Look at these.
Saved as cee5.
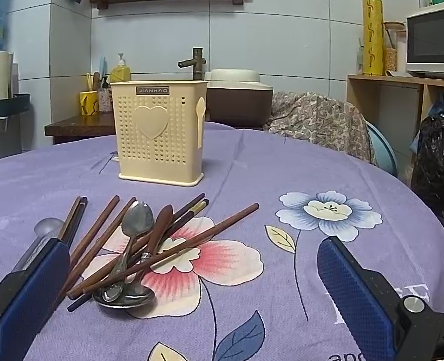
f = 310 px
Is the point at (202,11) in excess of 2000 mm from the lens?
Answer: no
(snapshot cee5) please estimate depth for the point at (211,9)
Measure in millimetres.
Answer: Somewhere near 1274 mm.
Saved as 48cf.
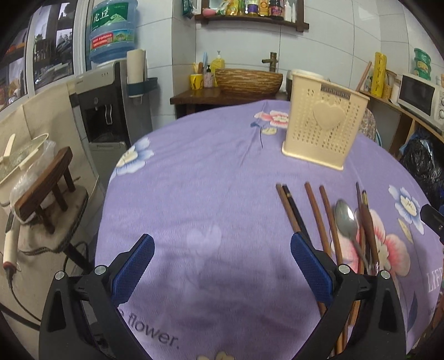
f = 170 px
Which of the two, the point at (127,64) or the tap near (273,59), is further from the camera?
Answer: The tap near (273,59) is deeper.
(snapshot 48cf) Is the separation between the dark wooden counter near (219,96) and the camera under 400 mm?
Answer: no
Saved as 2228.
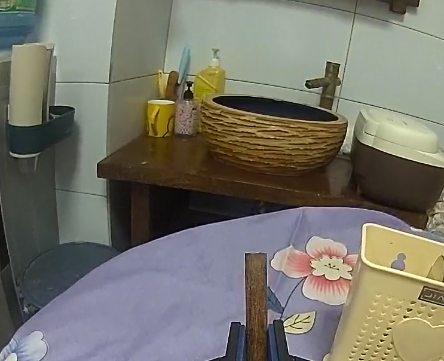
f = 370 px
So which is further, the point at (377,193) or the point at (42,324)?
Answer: It's the point at (377,193).
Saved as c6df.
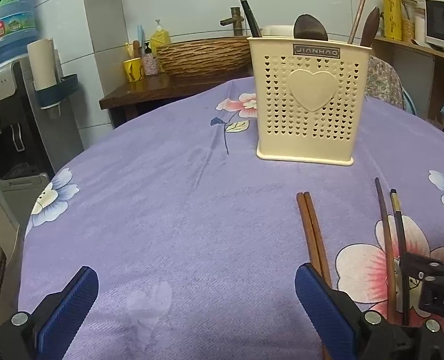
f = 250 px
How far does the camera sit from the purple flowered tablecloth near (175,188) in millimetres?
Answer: About 276 mm from the camera.
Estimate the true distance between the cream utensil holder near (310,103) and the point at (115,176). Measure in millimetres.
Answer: Best guess: 259 mm.
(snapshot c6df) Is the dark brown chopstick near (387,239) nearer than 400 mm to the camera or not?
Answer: yes
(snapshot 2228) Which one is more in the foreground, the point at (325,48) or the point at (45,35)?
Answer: It looks like the point at (45,35) is nearer.
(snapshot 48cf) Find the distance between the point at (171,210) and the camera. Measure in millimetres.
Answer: Somewhere near 197 mm.
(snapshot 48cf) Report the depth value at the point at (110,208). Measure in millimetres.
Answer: 194 mm, roughly.
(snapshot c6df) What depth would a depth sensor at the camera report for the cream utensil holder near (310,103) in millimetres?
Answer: Somewhere near 263 mm.
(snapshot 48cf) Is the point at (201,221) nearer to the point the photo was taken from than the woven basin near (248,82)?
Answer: yes
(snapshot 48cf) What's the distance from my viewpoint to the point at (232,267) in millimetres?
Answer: 145 mm, roughly.
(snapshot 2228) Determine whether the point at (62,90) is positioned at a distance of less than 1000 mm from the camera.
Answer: yes
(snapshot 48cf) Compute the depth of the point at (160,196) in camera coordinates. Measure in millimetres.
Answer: About 213 mm from the camera.
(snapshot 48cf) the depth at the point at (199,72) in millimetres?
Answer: Maybe 979 mm.
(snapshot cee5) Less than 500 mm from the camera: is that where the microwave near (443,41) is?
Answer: no
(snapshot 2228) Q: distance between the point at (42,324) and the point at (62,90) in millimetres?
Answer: 693 mm or so.
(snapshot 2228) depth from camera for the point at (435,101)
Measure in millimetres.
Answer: Around 1085 mm.
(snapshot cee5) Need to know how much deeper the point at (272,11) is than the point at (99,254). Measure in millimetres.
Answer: 1001 mm.
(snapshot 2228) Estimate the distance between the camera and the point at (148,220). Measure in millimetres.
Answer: Its depth is about 891 mm.
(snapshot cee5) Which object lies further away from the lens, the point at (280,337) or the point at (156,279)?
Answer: Looks like the point at (156,279).
